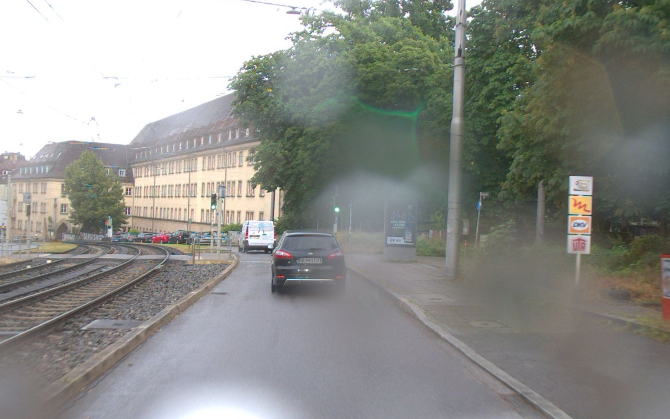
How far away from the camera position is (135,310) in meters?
12.2

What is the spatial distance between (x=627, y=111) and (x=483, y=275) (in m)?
5.33

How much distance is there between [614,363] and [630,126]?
25.0ft

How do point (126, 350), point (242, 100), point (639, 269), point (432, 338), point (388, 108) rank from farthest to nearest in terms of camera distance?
point (242, 100) > point (388, 108) > point (639, 269) > point (432, 338) > point (126, 350)

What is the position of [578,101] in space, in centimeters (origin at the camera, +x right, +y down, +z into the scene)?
(497, -210, 1461)

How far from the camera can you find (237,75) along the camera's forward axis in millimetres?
58920

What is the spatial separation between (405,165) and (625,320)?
3896cm

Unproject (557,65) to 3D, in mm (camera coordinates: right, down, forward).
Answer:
(4811, -2961, 15453)

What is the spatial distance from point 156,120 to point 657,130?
27331 millimetres

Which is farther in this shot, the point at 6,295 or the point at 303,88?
the point at 303,88

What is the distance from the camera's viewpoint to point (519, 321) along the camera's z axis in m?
11.3

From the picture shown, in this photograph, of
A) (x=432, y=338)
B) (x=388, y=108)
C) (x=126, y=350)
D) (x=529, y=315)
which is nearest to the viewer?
(x=126, y=350)

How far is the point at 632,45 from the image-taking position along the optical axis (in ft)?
44.4

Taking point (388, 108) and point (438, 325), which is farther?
point (388, 108)

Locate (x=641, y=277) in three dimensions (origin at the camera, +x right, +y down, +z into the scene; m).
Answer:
(6.01, 1.28, 13.97)

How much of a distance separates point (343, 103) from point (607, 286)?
1551 inches

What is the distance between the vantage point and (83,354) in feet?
24.2

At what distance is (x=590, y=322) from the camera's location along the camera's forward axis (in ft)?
36.9

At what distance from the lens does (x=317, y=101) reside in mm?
55744

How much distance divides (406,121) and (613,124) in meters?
37.8

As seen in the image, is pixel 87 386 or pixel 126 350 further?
pixel 126 350

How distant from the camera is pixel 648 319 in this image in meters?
10.0

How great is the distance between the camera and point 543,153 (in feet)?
60.8
